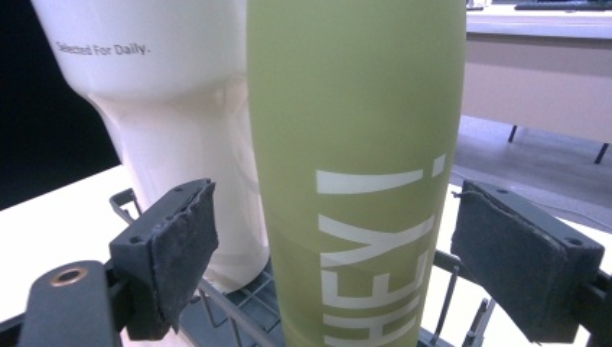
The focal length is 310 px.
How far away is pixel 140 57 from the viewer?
123mm

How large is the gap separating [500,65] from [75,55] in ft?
5.007

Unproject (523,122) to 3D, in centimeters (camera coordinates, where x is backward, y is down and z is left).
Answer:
(-133.4, -21.9, -93.3)

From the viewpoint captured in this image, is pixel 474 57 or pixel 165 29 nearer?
pixel 165 29

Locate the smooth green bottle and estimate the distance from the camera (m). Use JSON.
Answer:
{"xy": [354, 145], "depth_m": 0.066}

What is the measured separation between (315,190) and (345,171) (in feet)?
0.040

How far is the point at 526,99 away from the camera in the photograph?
1.284m

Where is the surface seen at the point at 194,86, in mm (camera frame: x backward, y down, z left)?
(-135, -38, 48)

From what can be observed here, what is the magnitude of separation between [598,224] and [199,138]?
5.429 ft

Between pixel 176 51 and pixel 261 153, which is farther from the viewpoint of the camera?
pixel 176 51

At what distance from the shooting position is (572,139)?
1.877m

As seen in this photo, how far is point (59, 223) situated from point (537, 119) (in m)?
1.582

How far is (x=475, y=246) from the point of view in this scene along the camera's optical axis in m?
0.089

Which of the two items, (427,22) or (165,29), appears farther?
(165,29)

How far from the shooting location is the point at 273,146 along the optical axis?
9.1 centimetres

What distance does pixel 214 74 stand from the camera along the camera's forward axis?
0.137 metres

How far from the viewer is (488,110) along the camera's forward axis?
1401mm

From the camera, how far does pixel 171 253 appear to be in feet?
0.239
